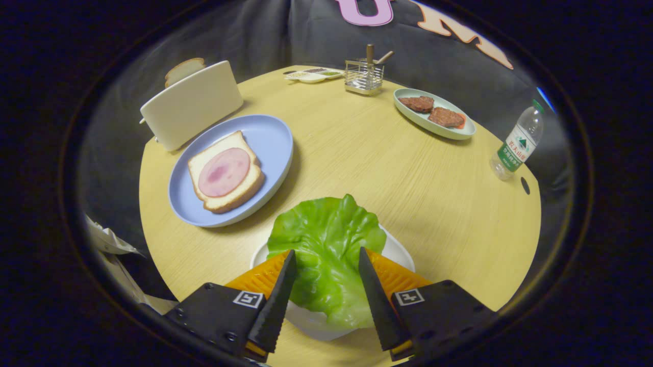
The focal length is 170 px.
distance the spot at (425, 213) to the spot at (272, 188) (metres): 0.187
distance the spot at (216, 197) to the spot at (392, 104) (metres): 0.397
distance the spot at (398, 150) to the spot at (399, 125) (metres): 0.079
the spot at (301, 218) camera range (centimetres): 15.3
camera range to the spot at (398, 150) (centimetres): 24.4
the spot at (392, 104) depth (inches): 12.6
